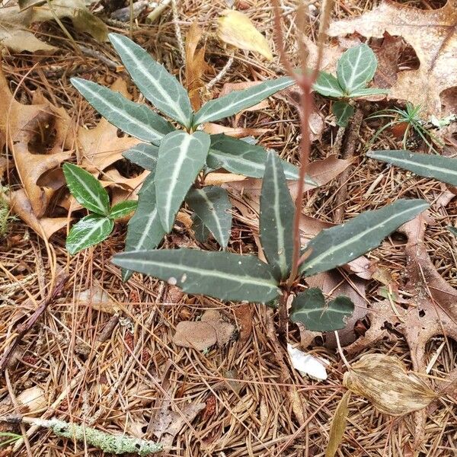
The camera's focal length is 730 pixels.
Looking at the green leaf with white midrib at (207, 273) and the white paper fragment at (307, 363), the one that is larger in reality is the green leaf with white midrib.
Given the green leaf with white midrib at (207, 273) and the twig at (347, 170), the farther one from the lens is the twig.
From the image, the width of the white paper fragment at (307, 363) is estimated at 0.007 m.
